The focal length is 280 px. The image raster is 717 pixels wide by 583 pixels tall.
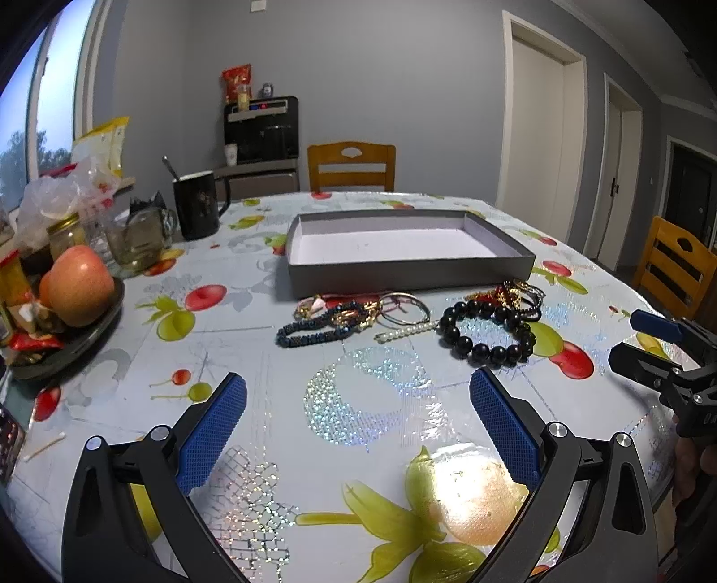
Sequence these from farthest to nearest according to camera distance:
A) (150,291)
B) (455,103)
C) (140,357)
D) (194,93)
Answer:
(455,103) > (194,93) > (150,291) > (140,357)

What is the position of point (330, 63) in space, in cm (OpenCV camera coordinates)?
(-15.6, -123.5, 106.7)

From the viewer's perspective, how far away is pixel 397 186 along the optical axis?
1.51 metres

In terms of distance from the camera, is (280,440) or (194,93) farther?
(194,93)

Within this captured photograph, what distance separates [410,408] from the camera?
16.5 centimetres

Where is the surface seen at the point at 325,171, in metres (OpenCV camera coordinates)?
(-0.171, -0.621, 1.268)

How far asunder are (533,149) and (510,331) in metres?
2.03

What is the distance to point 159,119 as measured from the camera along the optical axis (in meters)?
0.87

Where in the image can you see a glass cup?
(135,238)

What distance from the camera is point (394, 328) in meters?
0.23

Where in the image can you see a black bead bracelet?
(486,330)

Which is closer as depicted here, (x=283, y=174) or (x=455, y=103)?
(x=283, y=174)

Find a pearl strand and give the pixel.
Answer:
[403,332]

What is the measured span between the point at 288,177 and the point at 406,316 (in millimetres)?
1034

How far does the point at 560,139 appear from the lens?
5.025 feet

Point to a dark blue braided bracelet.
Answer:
(314,330)

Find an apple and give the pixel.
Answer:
(79, 287)

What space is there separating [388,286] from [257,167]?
1.05 metres

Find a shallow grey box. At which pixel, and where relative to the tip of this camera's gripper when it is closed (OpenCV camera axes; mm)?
(403, 269), offset (44, -61, 137)

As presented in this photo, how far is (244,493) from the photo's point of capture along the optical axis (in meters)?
0.11

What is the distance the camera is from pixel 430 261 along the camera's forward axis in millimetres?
266

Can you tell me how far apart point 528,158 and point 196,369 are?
218.1 cm

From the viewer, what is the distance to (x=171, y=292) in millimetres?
279
